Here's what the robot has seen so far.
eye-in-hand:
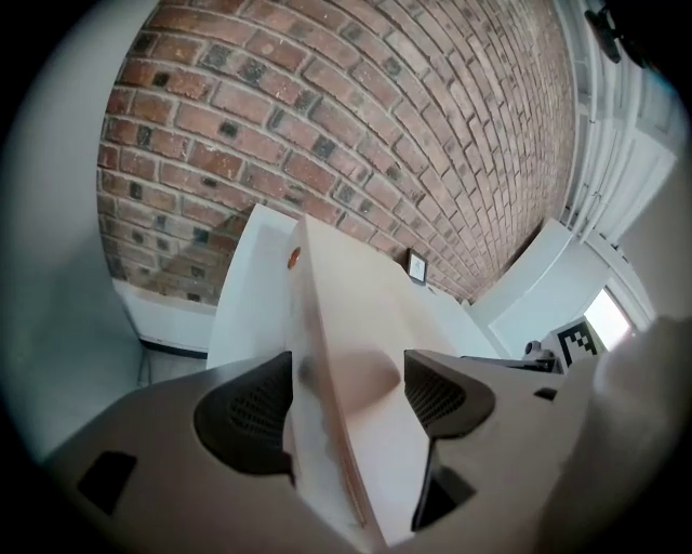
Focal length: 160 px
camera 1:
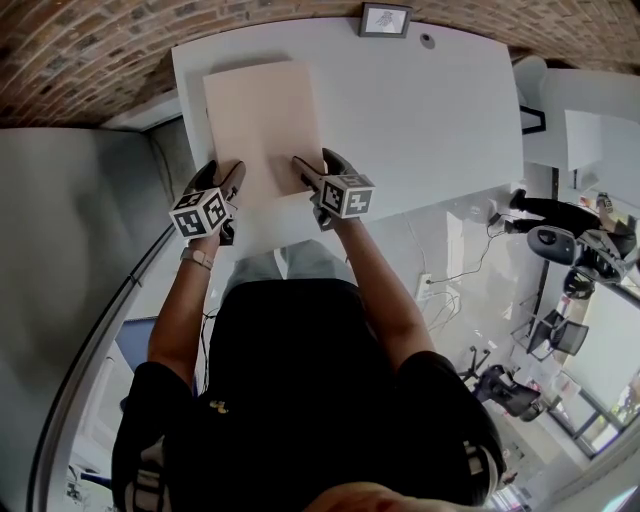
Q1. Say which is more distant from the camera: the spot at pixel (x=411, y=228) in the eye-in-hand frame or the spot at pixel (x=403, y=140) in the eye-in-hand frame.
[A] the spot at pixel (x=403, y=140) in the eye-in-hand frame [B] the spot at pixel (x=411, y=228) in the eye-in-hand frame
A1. [B] the spot at pixel (x=411, y=228) in the eye-in-hand frame

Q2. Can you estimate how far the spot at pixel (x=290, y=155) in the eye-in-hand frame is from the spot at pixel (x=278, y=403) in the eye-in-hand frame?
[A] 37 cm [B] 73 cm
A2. [A] 37 cm

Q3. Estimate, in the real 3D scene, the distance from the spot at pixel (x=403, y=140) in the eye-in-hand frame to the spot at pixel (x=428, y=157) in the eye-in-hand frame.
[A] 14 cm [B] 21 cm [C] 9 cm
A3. [C] 9 cm

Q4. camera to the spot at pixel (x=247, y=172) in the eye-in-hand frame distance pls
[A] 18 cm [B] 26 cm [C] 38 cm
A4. [B] 26 cm

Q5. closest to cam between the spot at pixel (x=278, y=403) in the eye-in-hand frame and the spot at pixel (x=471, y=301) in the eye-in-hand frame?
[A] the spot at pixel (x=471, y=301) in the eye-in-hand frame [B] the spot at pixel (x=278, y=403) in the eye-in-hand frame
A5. [B] the spot at pixel (x=278, y=403) in the eye-in-hand frame

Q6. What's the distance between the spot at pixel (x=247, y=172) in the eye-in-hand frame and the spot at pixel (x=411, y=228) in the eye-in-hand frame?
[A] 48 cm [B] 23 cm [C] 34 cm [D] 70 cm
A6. [A] 48 cm

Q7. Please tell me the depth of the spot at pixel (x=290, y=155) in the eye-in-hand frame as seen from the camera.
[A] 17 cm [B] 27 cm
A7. [B] 27 cm

